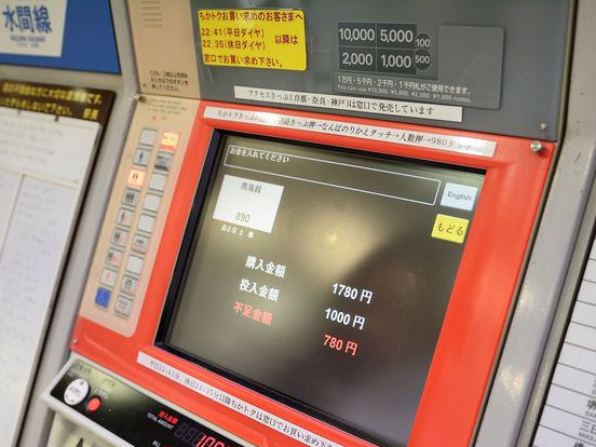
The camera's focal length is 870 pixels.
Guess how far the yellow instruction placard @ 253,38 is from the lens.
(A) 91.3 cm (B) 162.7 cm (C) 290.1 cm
A
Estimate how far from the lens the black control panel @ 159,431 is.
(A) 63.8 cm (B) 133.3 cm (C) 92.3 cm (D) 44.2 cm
C
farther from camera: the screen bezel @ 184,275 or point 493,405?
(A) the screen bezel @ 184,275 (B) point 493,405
A
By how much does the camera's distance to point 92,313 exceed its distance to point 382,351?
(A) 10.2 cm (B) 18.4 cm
B
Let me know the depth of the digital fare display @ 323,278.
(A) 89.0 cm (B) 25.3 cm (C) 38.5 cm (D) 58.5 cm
A
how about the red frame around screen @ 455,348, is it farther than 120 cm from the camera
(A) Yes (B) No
B
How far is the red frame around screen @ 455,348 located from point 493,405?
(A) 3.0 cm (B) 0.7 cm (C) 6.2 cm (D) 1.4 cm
C
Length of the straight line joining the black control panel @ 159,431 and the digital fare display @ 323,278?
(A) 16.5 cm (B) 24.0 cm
B
